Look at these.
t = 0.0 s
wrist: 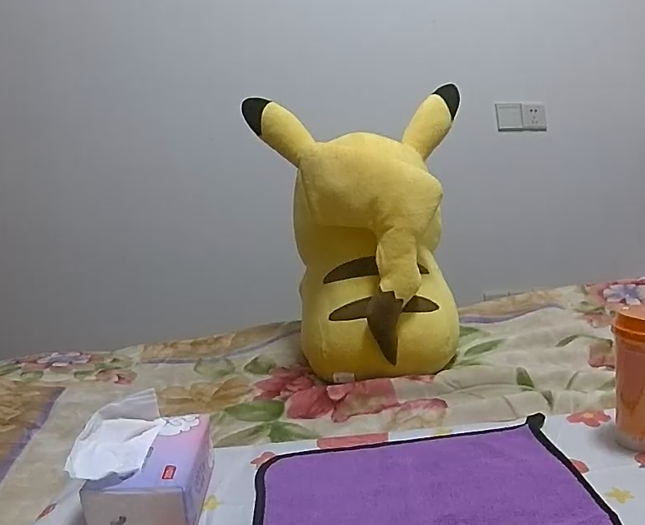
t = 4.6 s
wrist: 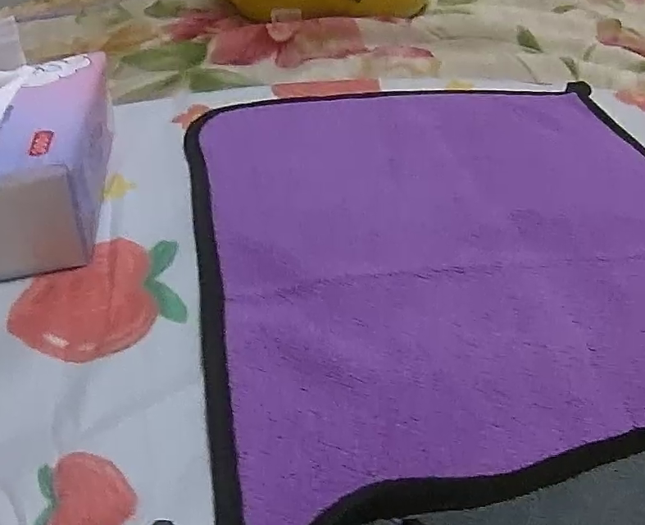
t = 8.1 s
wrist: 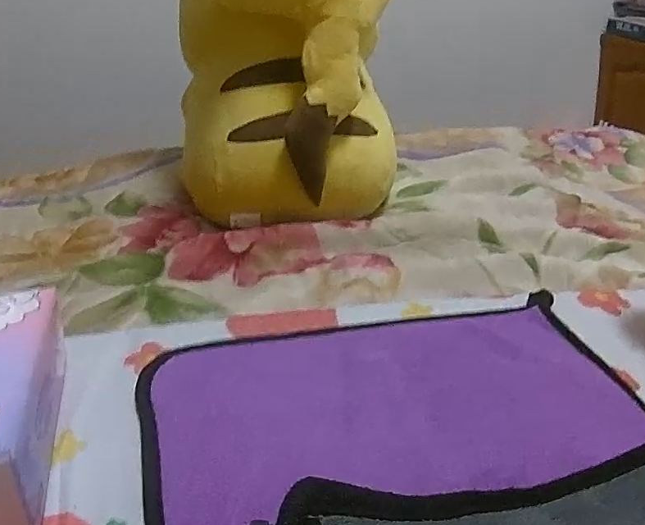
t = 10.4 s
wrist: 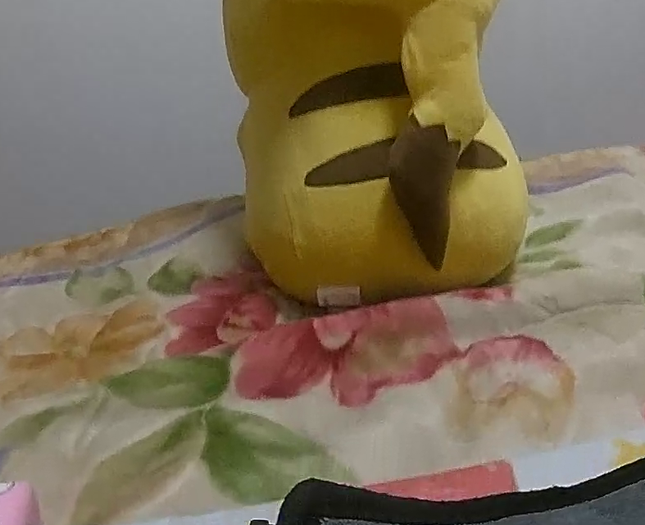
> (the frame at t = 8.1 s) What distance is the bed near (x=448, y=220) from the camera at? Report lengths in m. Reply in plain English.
That's 0.66 m.
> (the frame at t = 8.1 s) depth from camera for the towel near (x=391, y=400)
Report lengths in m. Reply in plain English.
I'd estimate 0.33 m.
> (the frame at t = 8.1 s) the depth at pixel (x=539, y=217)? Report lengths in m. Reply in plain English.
Maybe 0.70 m.
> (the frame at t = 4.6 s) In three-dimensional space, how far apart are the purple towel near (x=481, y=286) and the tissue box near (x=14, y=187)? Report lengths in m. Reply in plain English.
0.20 m or so.
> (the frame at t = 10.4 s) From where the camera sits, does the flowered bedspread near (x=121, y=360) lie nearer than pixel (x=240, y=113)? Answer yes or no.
yes
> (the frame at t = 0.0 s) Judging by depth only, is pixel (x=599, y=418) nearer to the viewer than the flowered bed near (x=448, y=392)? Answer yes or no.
yes
